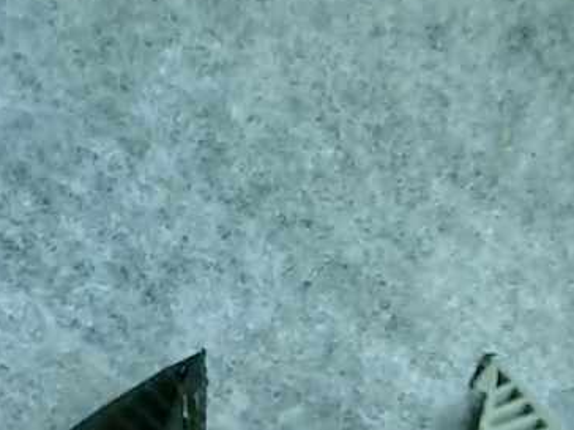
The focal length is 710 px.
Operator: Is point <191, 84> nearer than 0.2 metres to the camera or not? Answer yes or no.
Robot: yes
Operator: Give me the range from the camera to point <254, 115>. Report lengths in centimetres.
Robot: Looks like 13.0 centimetres.
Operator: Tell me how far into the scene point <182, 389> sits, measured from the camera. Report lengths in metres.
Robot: I'd estimate 0.114 metres.
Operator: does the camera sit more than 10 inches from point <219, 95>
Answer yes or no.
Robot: no
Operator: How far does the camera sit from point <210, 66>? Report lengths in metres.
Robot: 0.127 metres.
